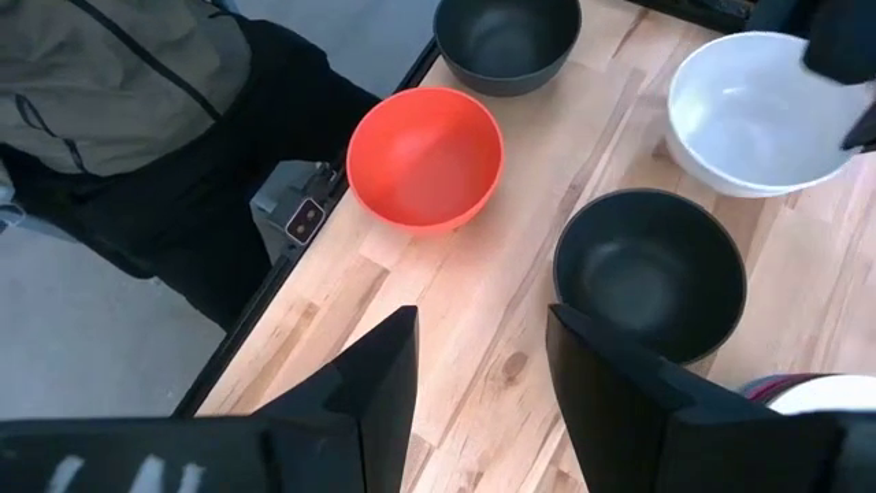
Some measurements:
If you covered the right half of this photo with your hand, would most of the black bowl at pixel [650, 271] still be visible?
no
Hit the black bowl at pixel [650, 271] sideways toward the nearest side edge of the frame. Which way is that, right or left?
right
